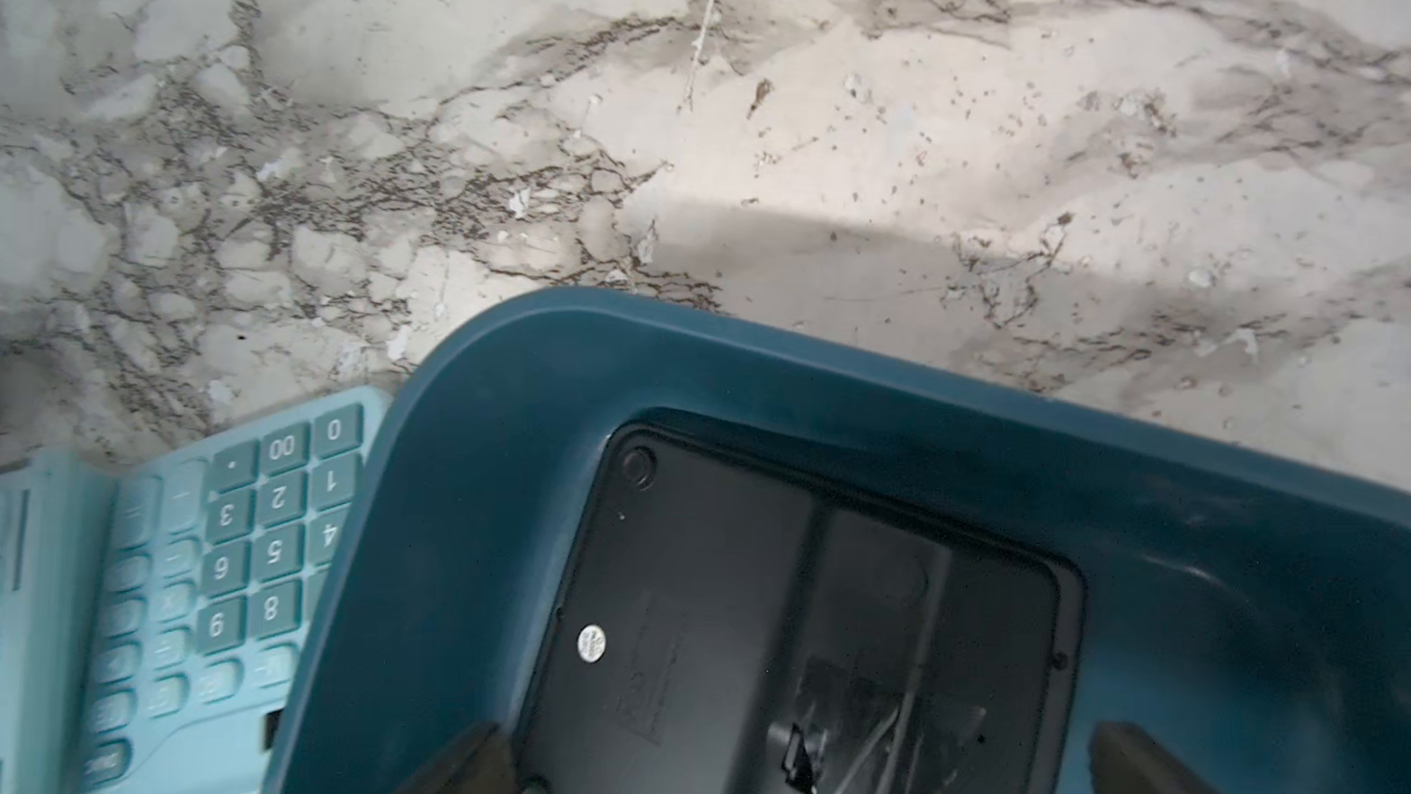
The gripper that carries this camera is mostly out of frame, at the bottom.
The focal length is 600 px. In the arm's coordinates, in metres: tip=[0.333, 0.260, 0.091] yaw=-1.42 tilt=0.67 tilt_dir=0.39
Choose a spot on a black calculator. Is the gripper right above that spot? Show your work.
Black calculator: pixel (712, 633)
Going straight down, the gripper lands at: (829, 691)
Offset right in the image ≈ -0.032 m
Offset up in the image ≈ 0.011 m
Image right, in the arm's axes = (cos(yaw), sin(yaw)) = (cos(-1.42), sin(-1.42)) = (0.150, -0.989)
Image up, in the arm's axes = (-sin(yaw), cos(yaw)) = (0.989, 0.150)
Move = offset right × image right + offset up × image up = -0.032 × (0.150, -0.989) + 0.011 × (0.989, 0.150) = (0.006, 0.033) m
New position = tip + move = (0.333, 0.260) + (0.006, 0.033) = (0.339, 0.293) m
Length of the move = √(0.006² + 0.033²) = 0.034 m
Lined up (within 0.02 m)? 0.034 ≥ 0.02, so no
